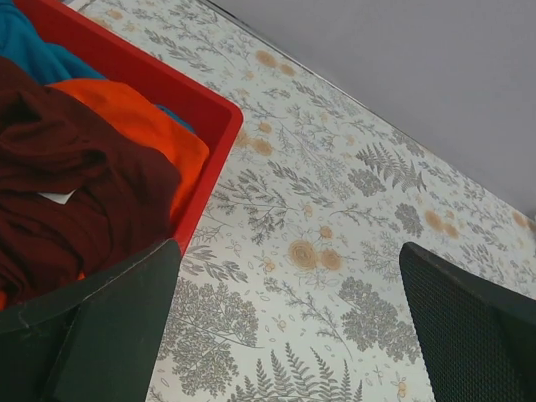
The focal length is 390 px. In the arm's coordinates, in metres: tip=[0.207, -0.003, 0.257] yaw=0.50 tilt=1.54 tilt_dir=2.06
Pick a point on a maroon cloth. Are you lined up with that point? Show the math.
Maroon cloth: at (43, 142)
Where the gripper would land if lowered vertically: (135, 382)
Gap right in the picture ~ -0.123 m
Gap up in the picture ~ 0.138 m
Picture right, in the arm's axes = (cos(yaw), sin(yaw)) = (cos(0.50), sin(0.50)) = (0.878, 0.479)
Picture up, in the arm's axes = (-sin(yaw), cos(yaw)) = (-0.479, 0.878)
Move = gap right * picture right + gap up * picture up = -0.123 * (0.878, 0.479) + 0.138 * (-0.479, 0.878) = (-0.174, 0.062) m
Target = tip + move = (0.207, -0.003) + (-0.174, 0.062) = (0.033, 0.059) m
Length of the move = sqrt((-0.174)**2 + 0.062**2) = 0.185 m
Lined up (within 0.02 m)? 0.185 >= 0.02, so no
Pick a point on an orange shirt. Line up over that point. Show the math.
Orange shirt: at (114, 100)
Where the gripper would land if lowered vertically: (135, 382)
Gap right in the picture ~ -0.093 m
Gap up in the picture ~ 0.238 m
Picture right, in the arm's axes = (cos(yaw), sin(yaw)) = (cos(0.50), sin(0.50)) = (0.878, 0.479)
Picture up, in the arm's axes = (-sin(yaw), cos(yaw)) = (-0.479, 0.878)
Move = gap right * picture right + gap up * picture up = -0.093 * (0.878, 0.479) + 0.238 * (-0.479, 0.878) = (-0.196, 0.164) m
Target = tip + move = (0.207, -0.003) + (-0.196, 0.164) = (0.011, 0.161) m
Length of the move = sqrt((-0.196)**2 + 0.164**2) = 0.256 m
Already lined up (within 0.02 m)? 0.256 >= 0.02, so no
